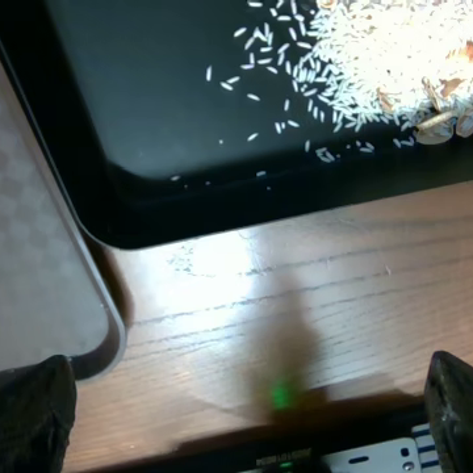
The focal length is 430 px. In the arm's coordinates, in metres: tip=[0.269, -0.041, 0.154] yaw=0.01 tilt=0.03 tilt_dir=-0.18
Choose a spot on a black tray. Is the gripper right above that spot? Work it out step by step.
Black tray: pixel (221, 197)
Where the gripper would land: (234, 173)
Offset right in the picture ~ -0.007 m
Offset up in the picture ~ -0.012 m
Picture right, in the arm's axes = (cos(yaw), sin(yaw)) = (cos(0.01), sin(0.01)) = (1.000, 0.010)
Picture up, in the arm's axes = (-sin(yaw), cos(yaw)) = (-0.010, 1.000)
Move = offset right * picture right + offset up * picture up = -0.007 * (1.000, 0.010) + (-0.012) * (-0.010, 1.000) = (-0.007, -0.012) m
Goal = tip + move = (0.269, -0.041) + (-0.007, -0.012) = (0.262, -0.053) m
Distance to move = sqrt((-0.007)**2 + (-0.012)**2) = 0.014 m
Lined up (within 0.02 m)? 0.014 < 0.02, so yes
